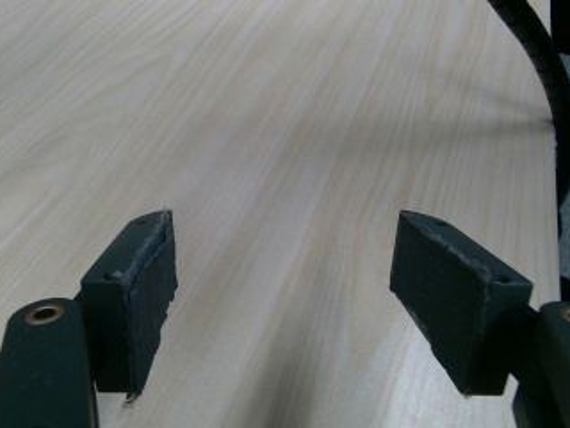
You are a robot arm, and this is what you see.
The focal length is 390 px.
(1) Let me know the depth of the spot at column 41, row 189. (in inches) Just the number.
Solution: 7.1
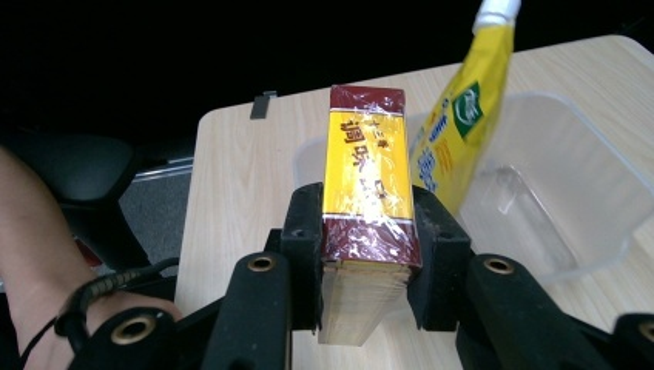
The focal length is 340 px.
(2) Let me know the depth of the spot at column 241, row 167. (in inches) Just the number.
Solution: 15.8
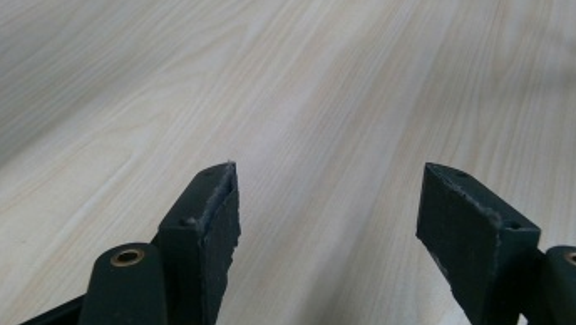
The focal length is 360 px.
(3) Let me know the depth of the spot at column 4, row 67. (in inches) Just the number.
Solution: 9.5
